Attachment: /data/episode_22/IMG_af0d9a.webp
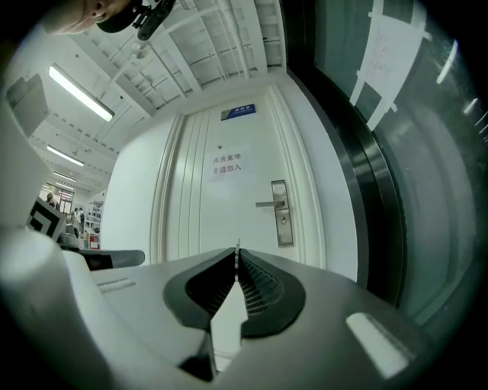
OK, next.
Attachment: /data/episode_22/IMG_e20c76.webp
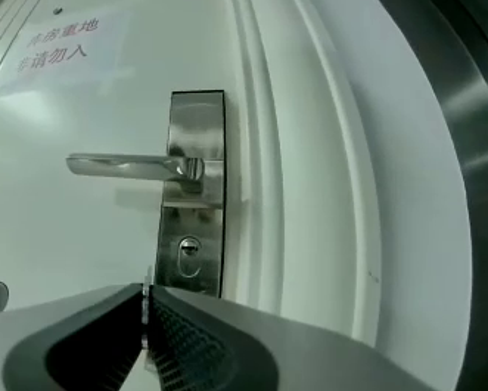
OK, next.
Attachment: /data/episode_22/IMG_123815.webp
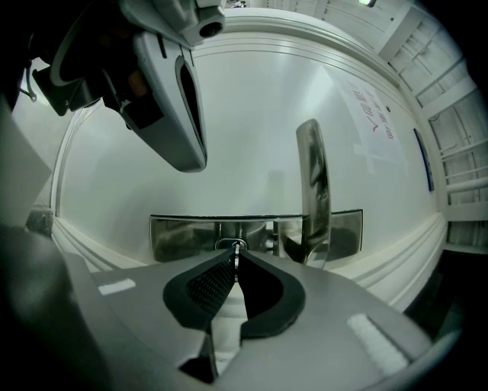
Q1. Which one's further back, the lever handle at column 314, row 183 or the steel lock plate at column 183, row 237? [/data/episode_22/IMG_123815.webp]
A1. The steel lock plate.

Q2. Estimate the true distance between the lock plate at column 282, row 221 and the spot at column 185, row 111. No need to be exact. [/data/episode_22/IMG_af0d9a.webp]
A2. My estimate is 136cm.

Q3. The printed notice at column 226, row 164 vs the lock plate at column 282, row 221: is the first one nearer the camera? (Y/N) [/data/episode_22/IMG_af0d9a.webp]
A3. N

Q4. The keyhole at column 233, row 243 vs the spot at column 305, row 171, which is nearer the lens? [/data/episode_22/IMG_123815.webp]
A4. Should be the spot at column 305, row 171.

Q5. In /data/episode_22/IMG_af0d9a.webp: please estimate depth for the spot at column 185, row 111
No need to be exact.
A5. About 99cm from the camera.

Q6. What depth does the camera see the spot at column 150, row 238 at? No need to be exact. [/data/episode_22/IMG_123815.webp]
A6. 14cm, roughly.

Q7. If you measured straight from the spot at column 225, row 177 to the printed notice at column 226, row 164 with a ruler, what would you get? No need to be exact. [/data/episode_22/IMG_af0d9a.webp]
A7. Best guess: 8cm.

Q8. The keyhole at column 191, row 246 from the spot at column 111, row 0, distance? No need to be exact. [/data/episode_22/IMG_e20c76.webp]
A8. Around 51cm.

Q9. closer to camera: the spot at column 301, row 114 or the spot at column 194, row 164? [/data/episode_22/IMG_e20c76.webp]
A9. Closer: the spot at column 194, row 164

